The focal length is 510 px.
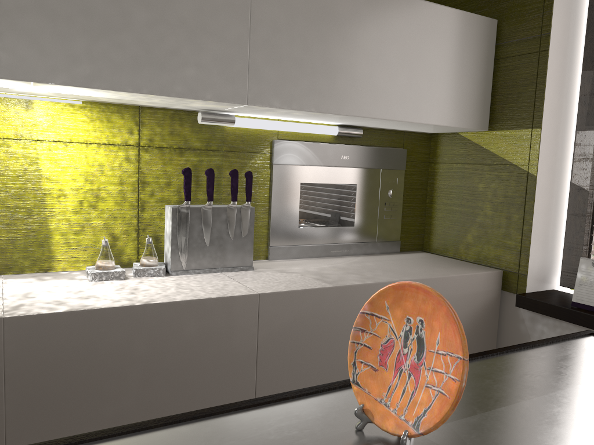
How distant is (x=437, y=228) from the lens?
2.34 metres

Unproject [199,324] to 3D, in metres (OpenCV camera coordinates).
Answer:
(-0.27, 0.28, 1.41)

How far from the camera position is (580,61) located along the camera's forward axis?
76.8 inches

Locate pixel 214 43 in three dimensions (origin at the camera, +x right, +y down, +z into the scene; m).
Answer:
(-0.23, -0.51, 1.47)

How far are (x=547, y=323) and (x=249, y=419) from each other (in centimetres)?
156

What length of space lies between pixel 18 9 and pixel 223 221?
83cm

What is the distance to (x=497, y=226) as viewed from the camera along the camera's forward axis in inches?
80.9

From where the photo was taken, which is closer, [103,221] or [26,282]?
[26,282]

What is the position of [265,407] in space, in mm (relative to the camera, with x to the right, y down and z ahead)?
(-43, 251, 698)

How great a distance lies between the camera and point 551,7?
1.84 meters

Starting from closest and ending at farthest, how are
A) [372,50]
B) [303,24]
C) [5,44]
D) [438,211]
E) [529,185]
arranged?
[5,44], [303,24], [372,50], [529,185], [438,211]

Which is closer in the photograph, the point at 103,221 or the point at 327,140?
the point at 103,221

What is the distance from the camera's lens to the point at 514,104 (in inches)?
77.9

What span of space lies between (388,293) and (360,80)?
3.99ft

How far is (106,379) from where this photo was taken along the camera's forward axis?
4.27 ft

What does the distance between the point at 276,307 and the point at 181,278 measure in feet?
1.09

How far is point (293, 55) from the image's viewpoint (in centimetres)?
160

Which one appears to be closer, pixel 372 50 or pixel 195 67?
pixel 195 67

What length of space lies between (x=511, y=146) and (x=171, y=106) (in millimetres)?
1283

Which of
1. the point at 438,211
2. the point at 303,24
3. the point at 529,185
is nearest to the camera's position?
the point at 303,24

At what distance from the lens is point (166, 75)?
4.63 ft

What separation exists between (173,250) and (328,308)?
533 millimetres

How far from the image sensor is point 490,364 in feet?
2.93
